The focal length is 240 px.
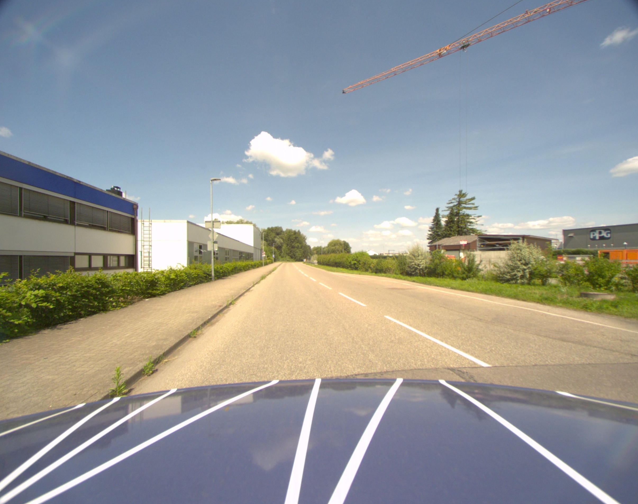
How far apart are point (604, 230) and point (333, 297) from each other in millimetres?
96979

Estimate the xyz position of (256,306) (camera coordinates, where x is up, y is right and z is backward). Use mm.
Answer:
(-1968, -2268, -8649)

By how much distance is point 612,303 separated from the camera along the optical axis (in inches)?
299

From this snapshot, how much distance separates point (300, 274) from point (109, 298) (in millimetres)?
18465

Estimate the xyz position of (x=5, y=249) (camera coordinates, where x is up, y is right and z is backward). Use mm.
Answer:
(99, -12511, -9612)

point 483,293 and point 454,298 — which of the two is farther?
point 483,293

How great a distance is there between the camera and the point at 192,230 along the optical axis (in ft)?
63.5

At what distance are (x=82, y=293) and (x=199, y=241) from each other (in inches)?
615

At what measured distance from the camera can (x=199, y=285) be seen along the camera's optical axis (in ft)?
43.9

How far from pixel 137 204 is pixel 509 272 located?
25222mm

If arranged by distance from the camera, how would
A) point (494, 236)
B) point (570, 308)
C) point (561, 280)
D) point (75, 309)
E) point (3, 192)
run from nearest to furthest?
point (75, 309) < point (570, 308) < point (3, 192) < point (561, 280) < point (494, 236)

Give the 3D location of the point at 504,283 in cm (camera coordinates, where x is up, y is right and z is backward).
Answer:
(-186, 1084, -1405)

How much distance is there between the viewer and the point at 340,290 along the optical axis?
40.9 feet

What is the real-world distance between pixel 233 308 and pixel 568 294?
12753 mm

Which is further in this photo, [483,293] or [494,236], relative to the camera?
[494,236]

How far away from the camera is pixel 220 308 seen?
790 cm

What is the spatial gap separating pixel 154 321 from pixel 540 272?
17023 millimetres

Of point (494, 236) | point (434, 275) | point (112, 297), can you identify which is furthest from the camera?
point (494, 236)

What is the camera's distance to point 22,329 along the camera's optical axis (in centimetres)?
454

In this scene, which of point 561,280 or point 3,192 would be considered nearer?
point 3,192

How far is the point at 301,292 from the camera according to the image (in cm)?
1164

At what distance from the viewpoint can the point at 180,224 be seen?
18153mm

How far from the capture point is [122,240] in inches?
646
